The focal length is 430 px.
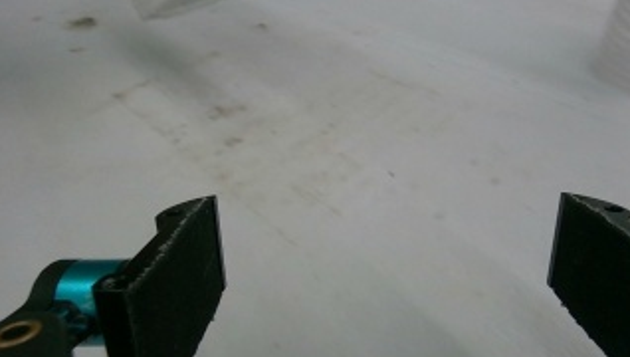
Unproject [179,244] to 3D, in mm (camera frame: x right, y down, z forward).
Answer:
(-25, 12, 80)

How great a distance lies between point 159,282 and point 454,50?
0.250 metres

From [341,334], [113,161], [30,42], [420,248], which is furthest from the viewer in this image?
[30,42]

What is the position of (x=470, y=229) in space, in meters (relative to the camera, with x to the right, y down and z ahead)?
(0.060, 0.019, 0.161)

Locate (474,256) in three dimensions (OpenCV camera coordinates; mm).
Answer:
(58, 28, 151)

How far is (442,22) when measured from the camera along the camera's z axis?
0.304 meters

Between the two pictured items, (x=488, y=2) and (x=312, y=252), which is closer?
(x=312, y=252)

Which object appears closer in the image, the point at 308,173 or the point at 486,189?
the point at 486,189

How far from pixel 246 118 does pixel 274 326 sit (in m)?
0.129

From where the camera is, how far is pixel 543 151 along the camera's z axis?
0.189 metres

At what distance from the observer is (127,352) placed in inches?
2.56

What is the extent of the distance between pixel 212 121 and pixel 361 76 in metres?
0.090

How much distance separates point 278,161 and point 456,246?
9.2 cm

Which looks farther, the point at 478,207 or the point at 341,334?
the point at 478,207

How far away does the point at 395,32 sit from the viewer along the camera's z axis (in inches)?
11.76

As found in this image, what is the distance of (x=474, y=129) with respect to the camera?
8.17 inches

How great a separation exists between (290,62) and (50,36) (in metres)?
0.213

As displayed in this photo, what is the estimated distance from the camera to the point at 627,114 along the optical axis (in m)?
0.204

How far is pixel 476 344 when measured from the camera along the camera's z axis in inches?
4.99

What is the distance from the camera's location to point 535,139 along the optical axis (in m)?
0.196

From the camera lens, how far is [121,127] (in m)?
0.243

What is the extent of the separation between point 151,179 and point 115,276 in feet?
0.480

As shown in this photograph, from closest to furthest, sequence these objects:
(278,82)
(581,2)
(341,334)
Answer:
(341,334) → (278,82) → (581,2)
